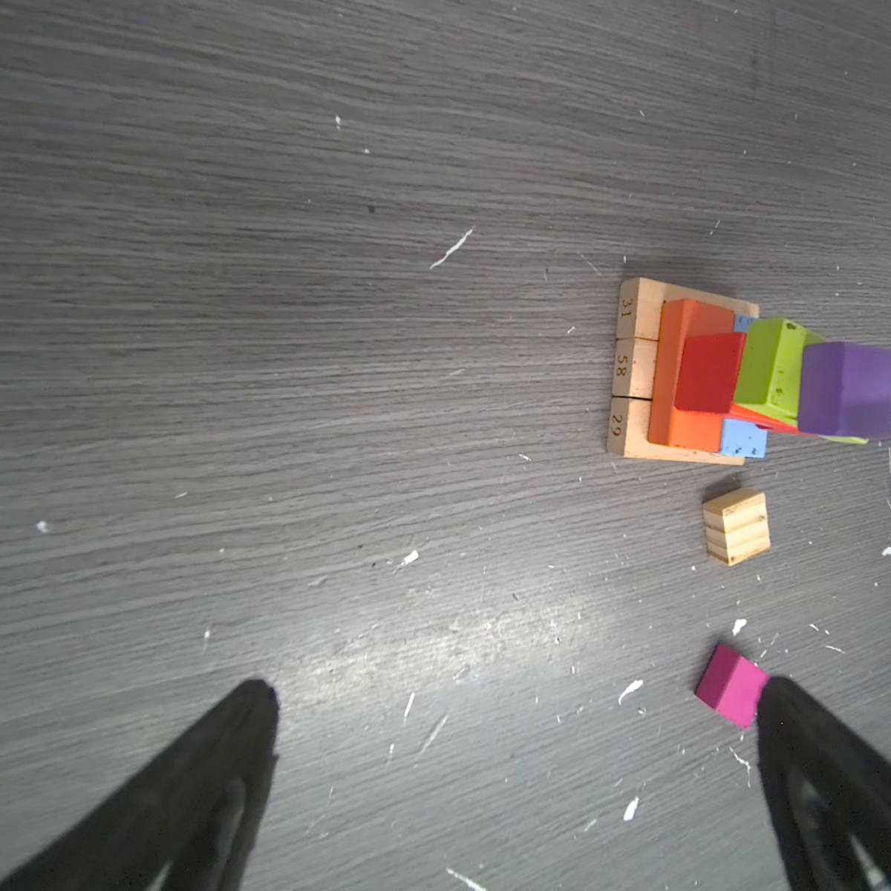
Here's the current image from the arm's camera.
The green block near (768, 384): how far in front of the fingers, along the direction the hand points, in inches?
Something like 3.9 inches.
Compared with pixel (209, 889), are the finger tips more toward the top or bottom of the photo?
The finger tips are closer to the top edge than pixel (209, 889).
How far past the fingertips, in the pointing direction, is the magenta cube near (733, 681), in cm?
11.3 centimeters forward.
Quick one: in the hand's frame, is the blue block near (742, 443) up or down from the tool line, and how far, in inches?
The up/down move of the end effector in its own frame that lines it up with the blue block near (742, 443) is 0.9 inches down.
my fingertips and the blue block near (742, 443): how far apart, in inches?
It's 7.1 inches.
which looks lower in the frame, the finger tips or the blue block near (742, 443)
The finger tips are lower in the frame.
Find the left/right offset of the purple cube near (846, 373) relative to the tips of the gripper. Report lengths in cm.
Best guess: 11.5 centimeters to the right.
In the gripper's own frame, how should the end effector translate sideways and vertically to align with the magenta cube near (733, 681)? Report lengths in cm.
The gripper should go 11.9 centimeters to the right and 13.9 centimeters down.
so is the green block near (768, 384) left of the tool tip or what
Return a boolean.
False
